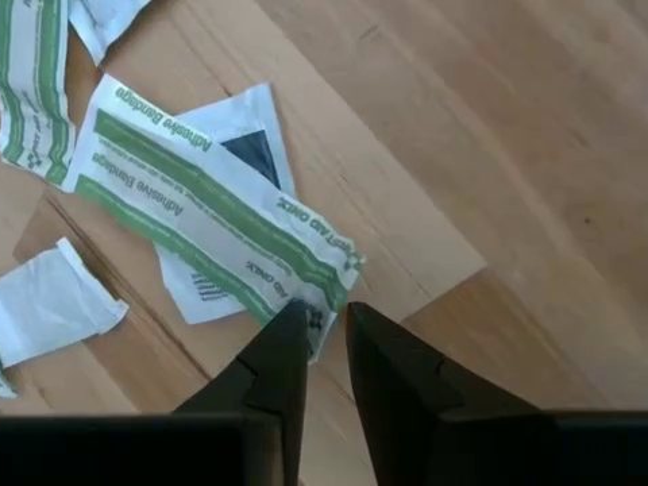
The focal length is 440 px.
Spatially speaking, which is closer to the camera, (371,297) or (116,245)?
(371,297)

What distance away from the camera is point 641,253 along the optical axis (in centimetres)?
8.3

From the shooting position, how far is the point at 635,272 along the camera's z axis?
84 millimetres

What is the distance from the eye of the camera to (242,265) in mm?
114

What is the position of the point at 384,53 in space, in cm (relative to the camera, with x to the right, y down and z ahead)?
(1.2, -3.8, 8.8)

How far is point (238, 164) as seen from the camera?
10.6 cm

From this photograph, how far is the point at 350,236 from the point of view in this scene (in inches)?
4.03

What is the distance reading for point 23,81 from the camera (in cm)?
12.5

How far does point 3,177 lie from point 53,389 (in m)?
0.086

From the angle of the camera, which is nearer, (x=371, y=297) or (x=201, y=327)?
(x=371, y=297)

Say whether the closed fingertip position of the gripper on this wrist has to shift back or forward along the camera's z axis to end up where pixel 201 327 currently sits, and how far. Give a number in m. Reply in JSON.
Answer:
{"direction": "forward", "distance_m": 0.019}

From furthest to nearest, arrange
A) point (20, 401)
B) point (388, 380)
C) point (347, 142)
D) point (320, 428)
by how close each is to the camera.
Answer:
point (20, 401), point (320, 428), point (347, 142), point (388, 380)

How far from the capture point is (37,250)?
14.9 cm

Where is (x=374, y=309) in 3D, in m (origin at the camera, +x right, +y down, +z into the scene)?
(0.011, 0.015, 0.101)

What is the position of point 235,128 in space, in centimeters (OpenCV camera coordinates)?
(-2.1, -2.7, 10.4)

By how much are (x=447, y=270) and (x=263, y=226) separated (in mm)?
44

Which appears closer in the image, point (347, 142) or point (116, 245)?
point (347, 142)

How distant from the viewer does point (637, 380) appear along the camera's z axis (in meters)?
0.089

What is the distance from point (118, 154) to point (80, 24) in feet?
0.115

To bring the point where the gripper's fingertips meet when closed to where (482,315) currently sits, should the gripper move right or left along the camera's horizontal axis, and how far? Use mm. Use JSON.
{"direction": "right", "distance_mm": 32}

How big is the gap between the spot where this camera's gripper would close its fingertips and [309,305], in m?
0.007

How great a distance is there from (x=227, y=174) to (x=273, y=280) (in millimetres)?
29

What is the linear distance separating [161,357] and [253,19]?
0.337 ft

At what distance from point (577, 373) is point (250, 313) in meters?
0.077

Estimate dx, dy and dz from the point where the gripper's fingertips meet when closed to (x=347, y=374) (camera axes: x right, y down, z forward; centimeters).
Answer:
(0.4, 1.5, 0.3)

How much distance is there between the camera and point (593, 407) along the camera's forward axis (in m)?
0.094

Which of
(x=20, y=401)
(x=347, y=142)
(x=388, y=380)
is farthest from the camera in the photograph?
(x=20, y=401)
